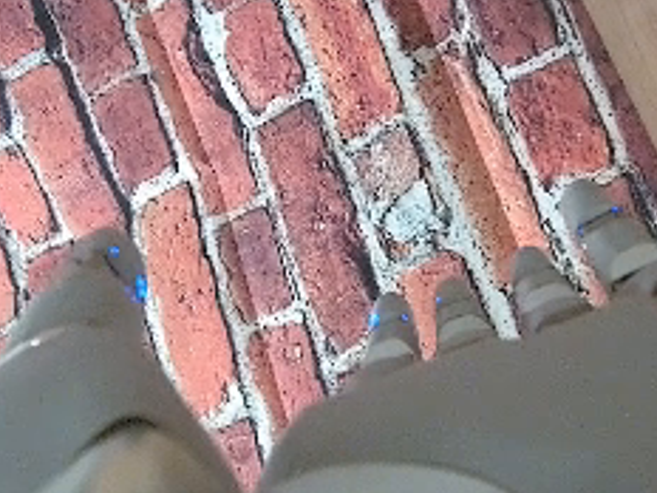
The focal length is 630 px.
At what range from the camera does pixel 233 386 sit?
0.553m

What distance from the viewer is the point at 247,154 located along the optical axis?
1.841 ft

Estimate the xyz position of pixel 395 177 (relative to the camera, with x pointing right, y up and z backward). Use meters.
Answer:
(0.056, 0.054, -0.513)

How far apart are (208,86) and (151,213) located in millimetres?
120

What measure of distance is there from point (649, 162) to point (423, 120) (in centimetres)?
17.9

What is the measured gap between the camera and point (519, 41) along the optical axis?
1.595ft

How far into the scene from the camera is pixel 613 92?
1.536ft

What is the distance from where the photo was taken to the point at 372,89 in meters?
0.521

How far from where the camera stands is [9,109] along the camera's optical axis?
2.026 ft

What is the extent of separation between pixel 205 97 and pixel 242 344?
0.204 metres

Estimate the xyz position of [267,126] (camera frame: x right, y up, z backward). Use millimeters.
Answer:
(-52, 99, -554)

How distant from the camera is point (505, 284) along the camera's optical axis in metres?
0.491

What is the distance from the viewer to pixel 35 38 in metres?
0.603

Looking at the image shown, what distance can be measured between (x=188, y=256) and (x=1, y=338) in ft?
0.684

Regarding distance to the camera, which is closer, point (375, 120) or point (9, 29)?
point (375, 120)

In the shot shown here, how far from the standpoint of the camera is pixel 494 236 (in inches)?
19.46

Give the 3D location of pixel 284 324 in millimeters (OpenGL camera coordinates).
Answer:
(-35, -58, -540)

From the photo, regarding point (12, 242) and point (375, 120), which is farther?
point (12, 242)

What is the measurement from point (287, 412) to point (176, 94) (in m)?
0.276

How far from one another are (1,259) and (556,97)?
541 mm
